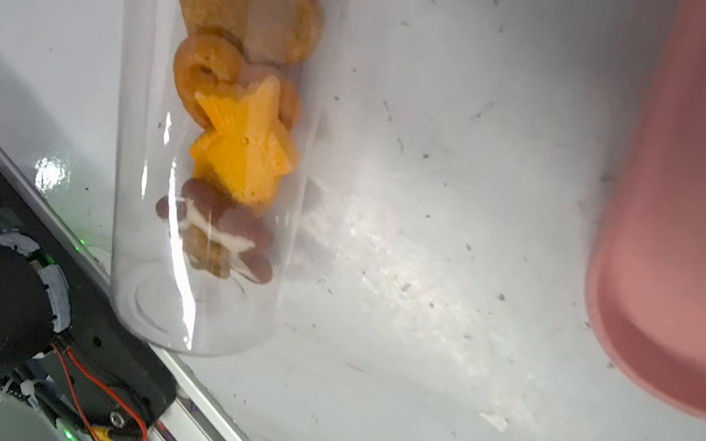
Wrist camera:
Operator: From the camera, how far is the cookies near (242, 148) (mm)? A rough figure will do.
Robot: 160 mm
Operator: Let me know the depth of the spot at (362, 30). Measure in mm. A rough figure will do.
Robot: 169 mm
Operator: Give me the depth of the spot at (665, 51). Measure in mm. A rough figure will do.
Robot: 150 mm
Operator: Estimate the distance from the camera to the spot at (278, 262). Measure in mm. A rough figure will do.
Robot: 194 mm
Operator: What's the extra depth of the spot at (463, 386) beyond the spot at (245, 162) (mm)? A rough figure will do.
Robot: 33 mm
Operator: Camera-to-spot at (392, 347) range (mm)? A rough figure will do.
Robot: 199 mm
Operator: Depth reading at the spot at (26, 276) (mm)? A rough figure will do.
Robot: 218 mm
